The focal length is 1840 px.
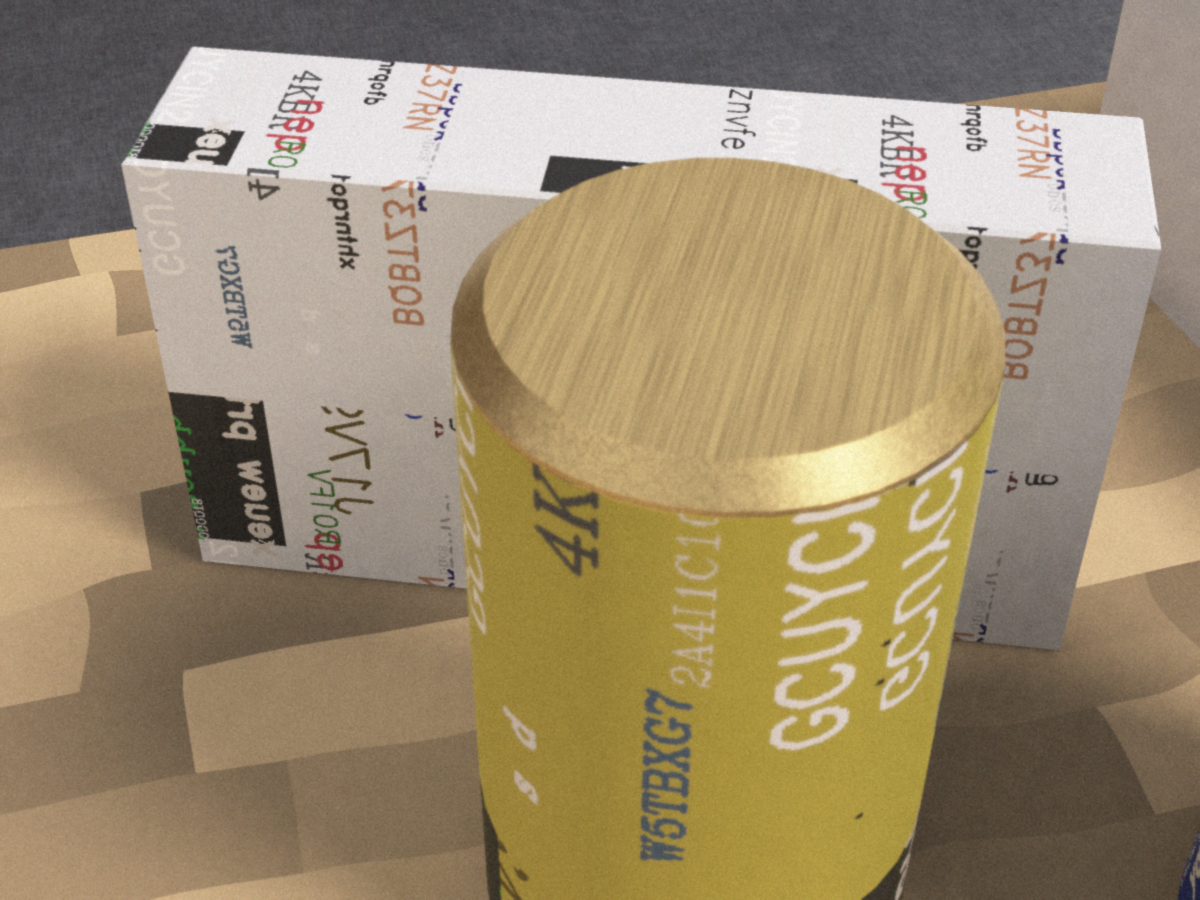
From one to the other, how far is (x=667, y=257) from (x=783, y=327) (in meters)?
0.019

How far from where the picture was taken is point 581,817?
0.240 m

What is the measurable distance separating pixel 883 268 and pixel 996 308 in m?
0.014

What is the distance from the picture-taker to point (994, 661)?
336mm

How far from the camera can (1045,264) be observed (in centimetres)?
28.1

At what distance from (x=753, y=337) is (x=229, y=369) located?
0.445 ft

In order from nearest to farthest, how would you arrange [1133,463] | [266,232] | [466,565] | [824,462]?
[824,462] < [466,565] < [266,232] < [1133,463]

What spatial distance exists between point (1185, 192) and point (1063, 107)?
8.9 cm

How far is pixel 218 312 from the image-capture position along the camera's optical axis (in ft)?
1.020

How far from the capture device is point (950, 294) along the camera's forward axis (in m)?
0.217

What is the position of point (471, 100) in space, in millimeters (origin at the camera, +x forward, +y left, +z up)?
(306, 21, 58)

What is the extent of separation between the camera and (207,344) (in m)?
0.316

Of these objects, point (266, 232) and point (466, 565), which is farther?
point (266, 232)

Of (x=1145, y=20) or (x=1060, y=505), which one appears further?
(x=1145, y=20)

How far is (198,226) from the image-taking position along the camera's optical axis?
299mm

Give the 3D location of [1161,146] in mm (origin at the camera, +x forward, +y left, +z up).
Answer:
(398, -122, 66)

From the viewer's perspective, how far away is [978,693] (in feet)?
1.084

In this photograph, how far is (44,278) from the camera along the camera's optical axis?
0.421 metres

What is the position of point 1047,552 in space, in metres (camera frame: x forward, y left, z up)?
(0.321, -0.078, -0.018)

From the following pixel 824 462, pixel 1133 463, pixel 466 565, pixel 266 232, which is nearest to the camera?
pixel 824 462

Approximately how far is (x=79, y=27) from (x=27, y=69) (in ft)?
0.322

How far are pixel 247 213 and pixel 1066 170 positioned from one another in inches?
5.14
